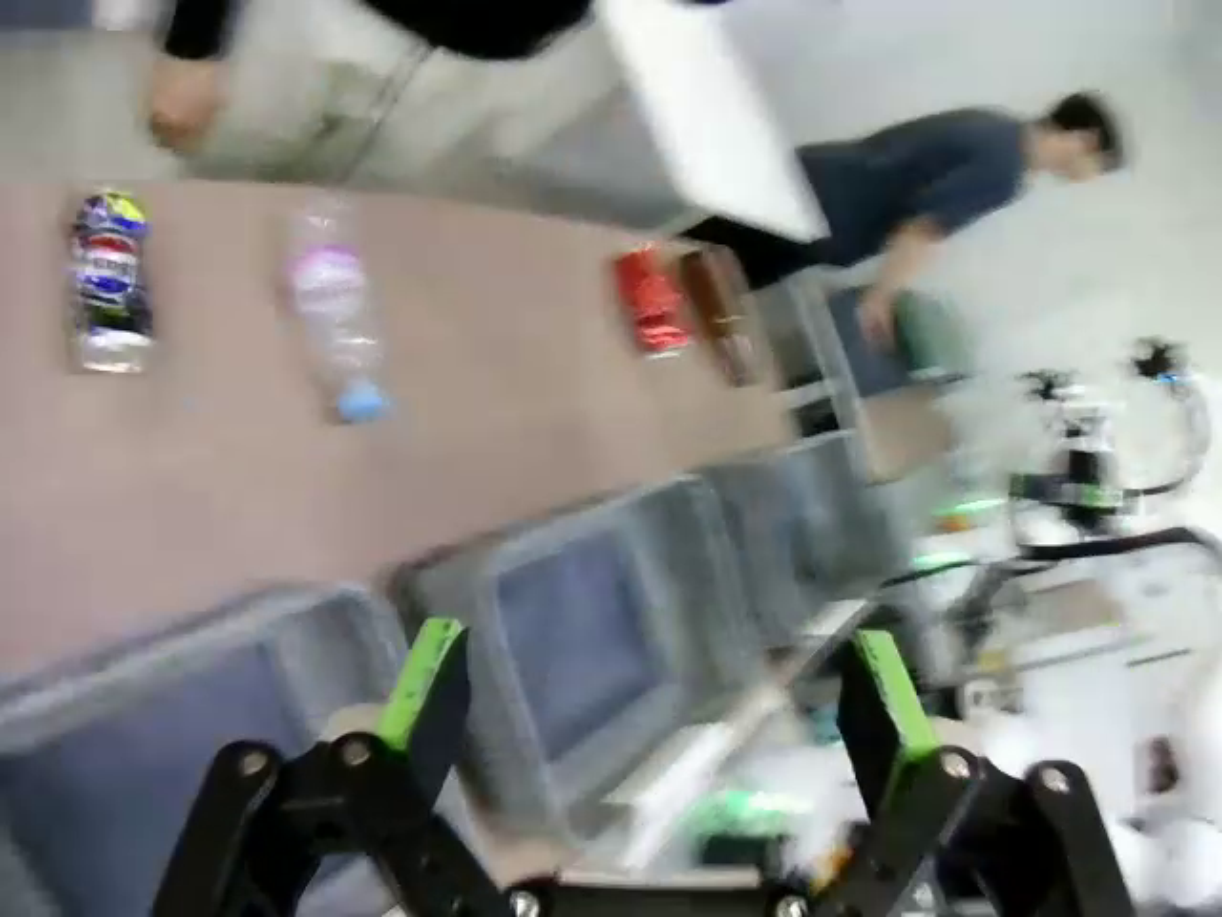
> What's the red can at 652,297's width? Tell me briefly.
About 2.4 inches across.
> How big is the red can at 652,297 along its longest side? Tell me briefly.
I'd say 5.0 inches.
> Which is nearer to the camera, would you say: the blue cap at 363,402 or the red can at 652,297? Tell me briefly.
The blue cap is nearer the lens.
